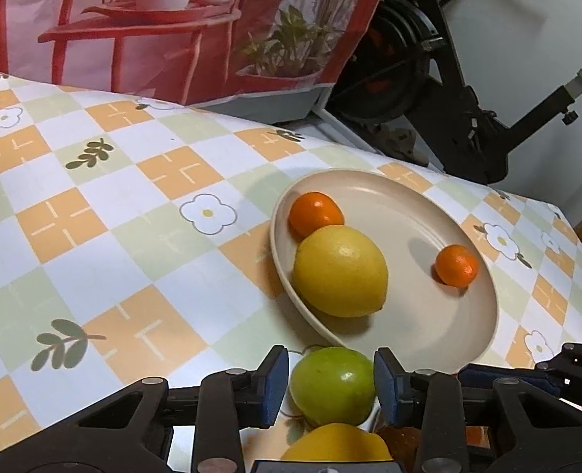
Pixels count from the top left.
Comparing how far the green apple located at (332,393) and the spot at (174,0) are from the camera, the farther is the spot at (174,0).
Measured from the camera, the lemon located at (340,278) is 22.0cm away.
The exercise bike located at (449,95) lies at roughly 109.8cm from the camera.
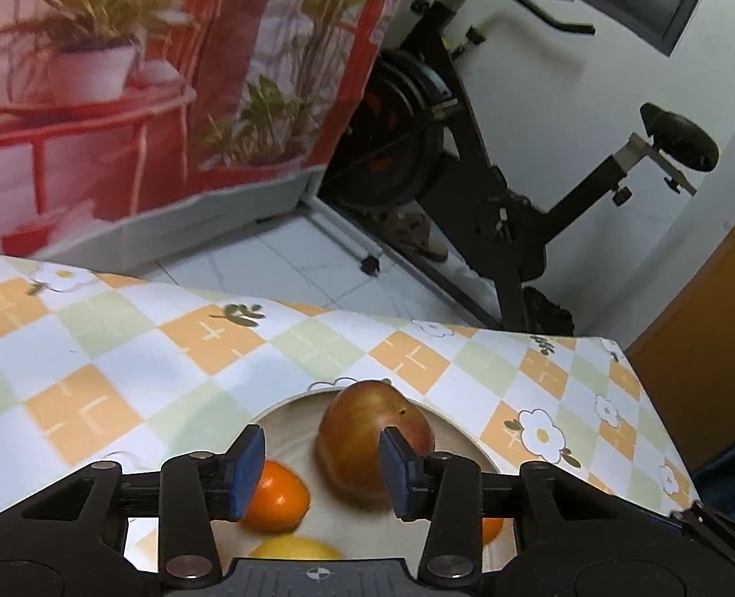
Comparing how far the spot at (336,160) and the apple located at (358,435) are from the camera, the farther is the spot at (336,160).
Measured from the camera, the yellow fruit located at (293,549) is 16.3cm away.
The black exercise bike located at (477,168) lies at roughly 108.1cm from the camera.
